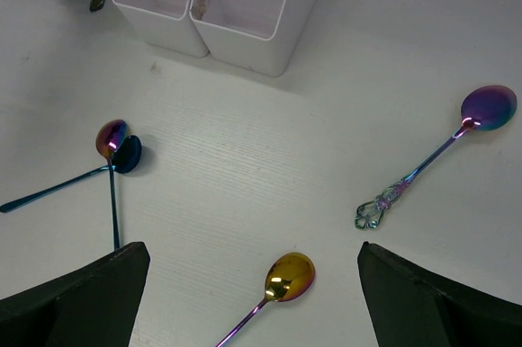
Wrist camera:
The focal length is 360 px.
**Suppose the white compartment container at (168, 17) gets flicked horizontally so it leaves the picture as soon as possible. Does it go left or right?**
left

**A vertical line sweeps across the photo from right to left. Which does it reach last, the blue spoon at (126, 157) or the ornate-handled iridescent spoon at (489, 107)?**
the blue spoon

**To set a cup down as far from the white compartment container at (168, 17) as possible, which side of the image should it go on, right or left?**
right

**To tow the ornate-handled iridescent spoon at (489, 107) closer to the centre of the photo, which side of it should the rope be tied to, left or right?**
left

